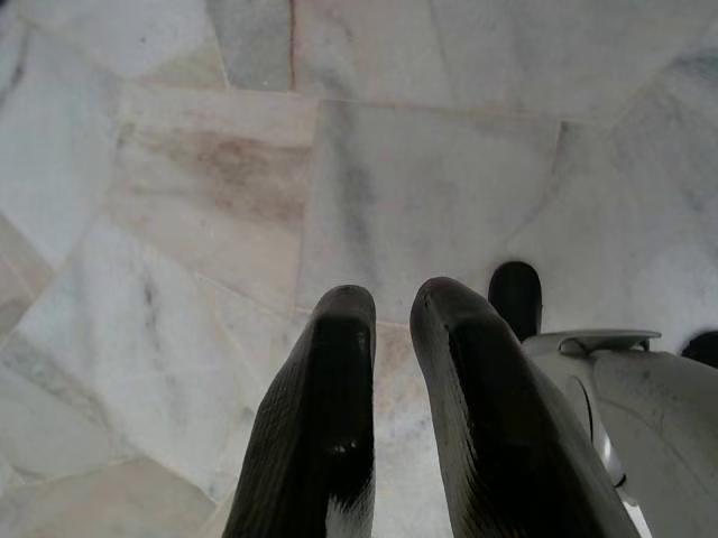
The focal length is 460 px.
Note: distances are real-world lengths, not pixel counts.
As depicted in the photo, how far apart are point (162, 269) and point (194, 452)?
309 mm

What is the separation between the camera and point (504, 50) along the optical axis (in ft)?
2.131

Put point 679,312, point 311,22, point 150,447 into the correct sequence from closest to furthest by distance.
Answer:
point 679,312 < point 311,22 < point 150,447

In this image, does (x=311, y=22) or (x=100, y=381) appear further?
(x=100, y=381)

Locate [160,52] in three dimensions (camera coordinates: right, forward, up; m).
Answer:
(-0.326, 0.755, 0.352)

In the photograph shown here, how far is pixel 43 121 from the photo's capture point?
817 millimetres

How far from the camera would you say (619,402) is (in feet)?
0.818

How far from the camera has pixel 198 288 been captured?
752mm

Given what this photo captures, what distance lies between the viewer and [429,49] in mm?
666

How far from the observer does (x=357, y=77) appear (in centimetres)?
68.6

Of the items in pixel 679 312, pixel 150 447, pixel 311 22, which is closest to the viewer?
pixel 679 312

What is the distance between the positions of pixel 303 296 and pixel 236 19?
44.6cm

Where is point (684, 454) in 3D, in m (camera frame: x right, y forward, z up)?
(0.135, 0.191, -0.078)

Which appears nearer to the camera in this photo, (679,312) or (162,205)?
(679,312)

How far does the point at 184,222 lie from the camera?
0.753 m

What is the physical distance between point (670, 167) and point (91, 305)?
92.1cm

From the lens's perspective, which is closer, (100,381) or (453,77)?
(453,77)

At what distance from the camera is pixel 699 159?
2.027 feet

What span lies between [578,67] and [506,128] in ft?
0.409

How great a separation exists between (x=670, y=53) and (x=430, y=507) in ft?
2.375

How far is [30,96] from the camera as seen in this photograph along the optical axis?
32.48 inches

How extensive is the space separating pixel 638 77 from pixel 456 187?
284mm

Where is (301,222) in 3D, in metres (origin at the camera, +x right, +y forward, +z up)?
(-0.091, 0.712, 0.069)
